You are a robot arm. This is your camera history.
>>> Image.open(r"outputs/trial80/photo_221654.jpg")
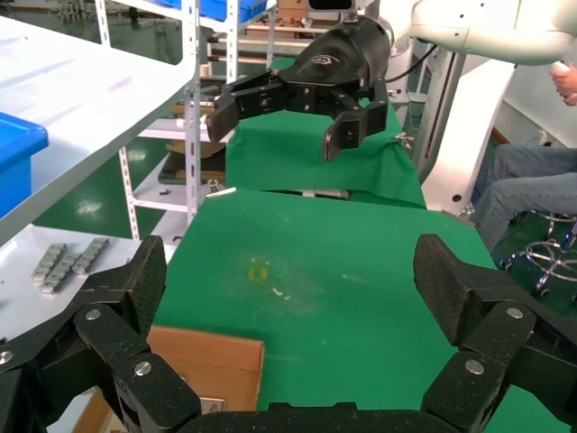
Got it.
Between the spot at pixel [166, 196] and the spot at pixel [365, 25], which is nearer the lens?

the spot at pixel [365, 25]

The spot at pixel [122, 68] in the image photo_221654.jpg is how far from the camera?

72.3cm

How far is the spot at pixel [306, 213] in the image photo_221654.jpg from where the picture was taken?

89.4cm

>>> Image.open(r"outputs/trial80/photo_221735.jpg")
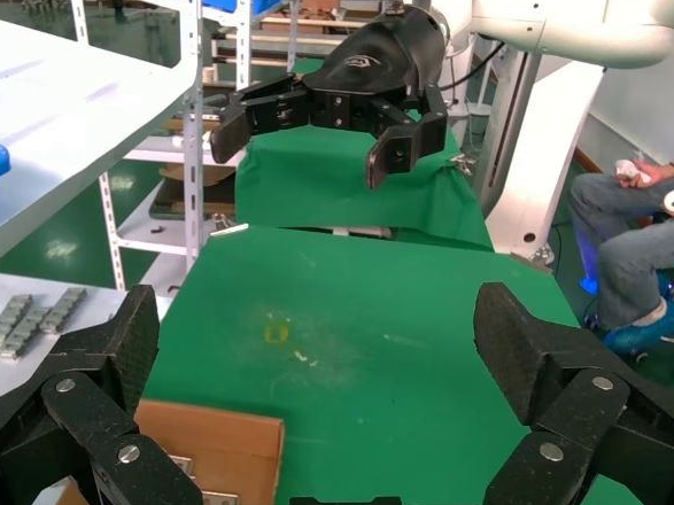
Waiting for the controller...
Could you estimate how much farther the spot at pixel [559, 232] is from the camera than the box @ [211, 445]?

254.1cm

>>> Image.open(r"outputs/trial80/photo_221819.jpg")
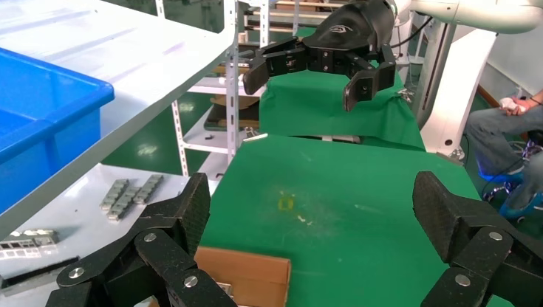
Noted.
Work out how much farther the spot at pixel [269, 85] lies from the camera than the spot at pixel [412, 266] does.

87.4cm

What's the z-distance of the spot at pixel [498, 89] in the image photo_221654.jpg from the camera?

176.4cm

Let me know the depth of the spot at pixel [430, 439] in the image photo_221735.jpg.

59.0cm

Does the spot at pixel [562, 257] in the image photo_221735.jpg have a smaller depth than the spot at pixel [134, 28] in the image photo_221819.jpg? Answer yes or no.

no

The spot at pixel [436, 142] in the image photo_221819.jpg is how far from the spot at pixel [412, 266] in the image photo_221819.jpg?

163.8cm

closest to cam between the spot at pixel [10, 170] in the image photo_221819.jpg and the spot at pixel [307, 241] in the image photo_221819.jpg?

the spot at pixel [10, 170] in the image photo_221819.jpg

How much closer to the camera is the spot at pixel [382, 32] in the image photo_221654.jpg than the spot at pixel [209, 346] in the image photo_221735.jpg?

22.8cm

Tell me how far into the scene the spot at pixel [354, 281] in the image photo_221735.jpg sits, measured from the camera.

83.8cm

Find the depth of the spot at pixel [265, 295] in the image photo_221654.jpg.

66.5cm

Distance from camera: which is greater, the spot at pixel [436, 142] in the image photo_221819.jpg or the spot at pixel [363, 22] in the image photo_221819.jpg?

the spot at pixel [436, 142] in the image photo_221819.jpg

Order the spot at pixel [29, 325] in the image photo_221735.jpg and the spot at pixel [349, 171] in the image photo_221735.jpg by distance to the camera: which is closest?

the spot at pixel [29, 325] in the image photo_221735.jpg

